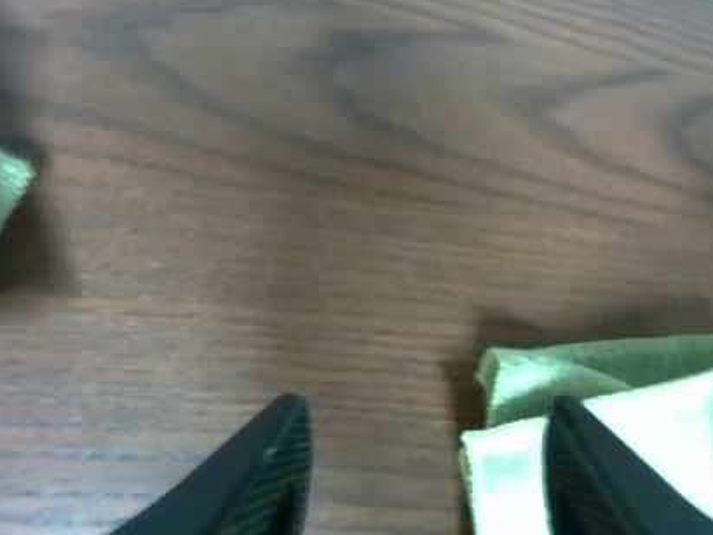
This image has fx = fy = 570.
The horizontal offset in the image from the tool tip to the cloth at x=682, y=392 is 103mm right.
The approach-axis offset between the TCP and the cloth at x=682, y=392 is 98mm.
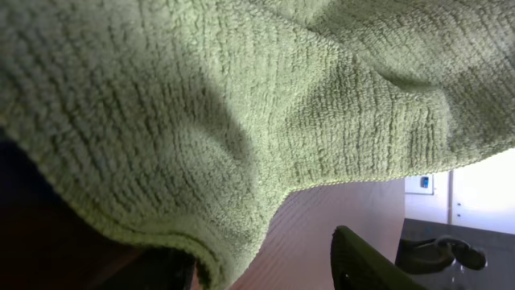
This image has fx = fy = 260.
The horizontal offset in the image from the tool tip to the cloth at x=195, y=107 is 22mm left.
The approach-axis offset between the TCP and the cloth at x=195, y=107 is 19mm.
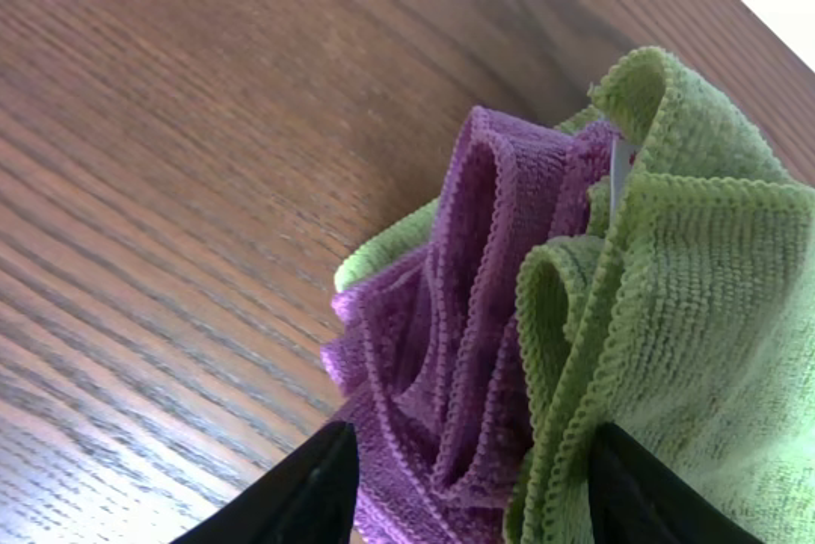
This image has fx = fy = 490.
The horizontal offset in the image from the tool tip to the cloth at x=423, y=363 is 11mm left.
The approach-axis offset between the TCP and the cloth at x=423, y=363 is 37mm.
